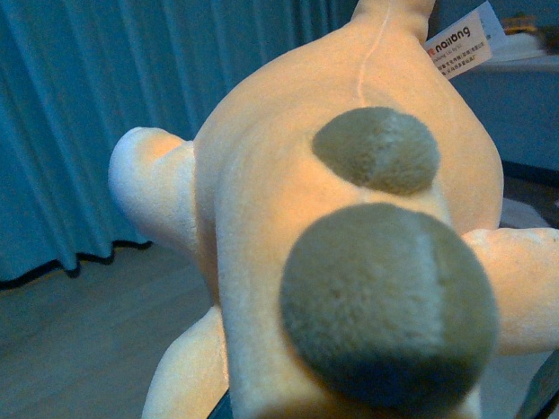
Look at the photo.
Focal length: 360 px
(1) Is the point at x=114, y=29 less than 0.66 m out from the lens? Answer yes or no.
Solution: no
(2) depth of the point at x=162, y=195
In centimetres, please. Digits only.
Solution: 13.1
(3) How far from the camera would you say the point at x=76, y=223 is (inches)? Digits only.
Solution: 42.0
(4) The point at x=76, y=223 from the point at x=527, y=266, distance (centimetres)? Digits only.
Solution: 117.9
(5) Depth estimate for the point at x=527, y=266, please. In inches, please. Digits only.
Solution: 4.2
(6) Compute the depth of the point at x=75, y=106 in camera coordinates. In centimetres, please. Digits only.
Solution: 94.6
